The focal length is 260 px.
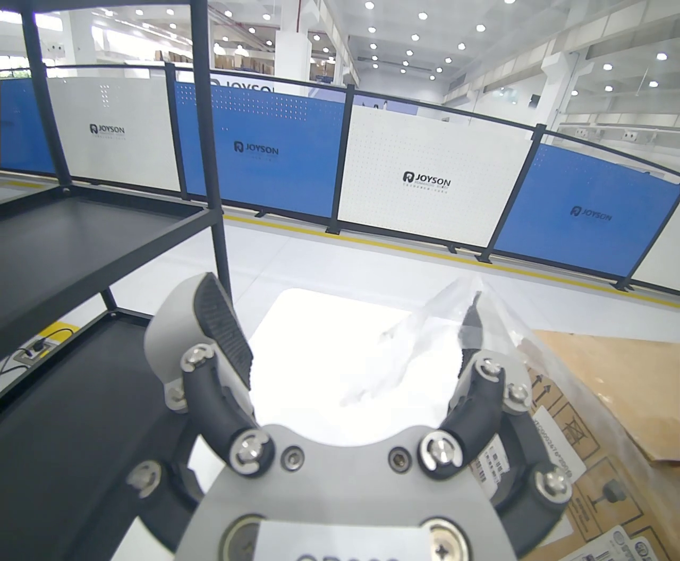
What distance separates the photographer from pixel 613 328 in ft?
5.733

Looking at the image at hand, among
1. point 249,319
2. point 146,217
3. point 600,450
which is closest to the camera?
point 600,450

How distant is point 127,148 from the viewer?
2.266 meters

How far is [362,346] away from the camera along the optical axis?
0.393 meters

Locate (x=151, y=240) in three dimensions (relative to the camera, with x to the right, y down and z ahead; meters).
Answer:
(-0.264, -0.054, 0.333)

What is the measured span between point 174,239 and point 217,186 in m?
0.152

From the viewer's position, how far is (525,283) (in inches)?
85.62

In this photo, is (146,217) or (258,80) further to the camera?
(258,80)

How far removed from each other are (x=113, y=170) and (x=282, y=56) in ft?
11.565

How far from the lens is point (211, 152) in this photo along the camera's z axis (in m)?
0.438

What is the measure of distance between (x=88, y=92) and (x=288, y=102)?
188.1 cm

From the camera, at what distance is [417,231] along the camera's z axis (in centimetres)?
243.5

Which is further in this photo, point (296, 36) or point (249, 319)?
point (296, 36)

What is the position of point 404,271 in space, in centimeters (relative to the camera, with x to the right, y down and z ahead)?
(46.0, -7.1, 202.1)

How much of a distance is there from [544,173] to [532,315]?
122.1 cm

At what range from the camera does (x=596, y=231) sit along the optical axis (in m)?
2.200

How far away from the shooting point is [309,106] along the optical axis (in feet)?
6.474

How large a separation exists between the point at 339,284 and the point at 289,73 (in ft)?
15.041

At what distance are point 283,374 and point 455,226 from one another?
239.7cm

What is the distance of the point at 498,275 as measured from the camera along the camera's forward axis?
2.223 meters

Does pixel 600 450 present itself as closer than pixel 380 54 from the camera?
Yes

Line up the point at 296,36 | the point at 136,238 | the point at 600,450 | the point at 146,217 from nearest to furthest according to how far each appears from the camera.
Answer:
1. the point at 600,450
2. the point at 136,238
3. the point at 146,217
4. the point at 296,36

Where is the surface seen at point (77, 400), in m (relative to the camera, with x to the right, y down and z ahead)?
(-0.541, 0.241, 0.468)
